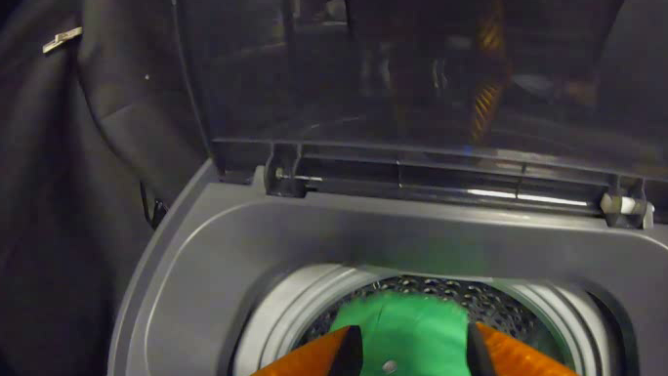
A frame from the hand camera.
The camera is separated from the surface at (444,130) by 16.7 cm.
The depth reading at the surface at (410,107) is 16.4 cm.
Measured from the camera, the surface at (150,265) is 17.5 cm away.
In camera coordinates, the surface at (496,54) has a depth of 12.7 cm.
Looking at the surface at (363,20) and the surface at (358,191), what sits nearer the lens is the surface at (363,20).
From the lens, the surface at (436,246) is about 18.3 cm away.
